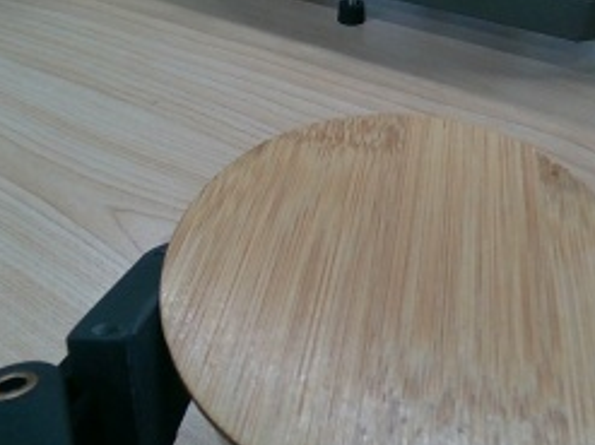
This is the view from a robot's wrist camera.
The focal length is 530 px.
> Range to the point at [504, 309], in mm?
67 millimetres
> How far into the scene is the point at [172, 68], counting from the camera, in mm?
283 millimetres
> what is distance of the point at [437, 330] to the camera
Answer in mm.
66 millimetres
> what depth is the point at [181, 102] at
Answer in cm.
26.1 centimetres
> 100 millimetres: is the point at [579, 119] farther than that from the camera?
yes
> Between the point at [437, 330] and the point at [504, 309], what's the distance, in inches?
0.4 inches
